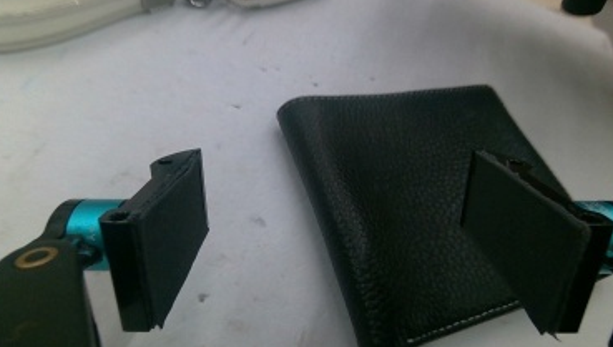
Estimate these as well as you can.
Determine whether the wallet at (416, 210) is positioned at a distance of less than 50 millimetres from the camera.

No

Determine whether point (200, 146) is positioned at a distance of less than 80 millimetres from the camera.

No

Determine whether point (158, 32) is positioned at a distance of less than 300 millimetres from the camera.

Yes

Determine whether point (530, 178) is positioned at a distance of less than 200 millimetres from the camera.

Yes

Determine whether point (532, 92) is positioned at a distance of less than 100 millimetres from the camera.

No

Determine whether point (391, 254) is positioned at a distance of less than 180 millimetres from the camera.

Yes

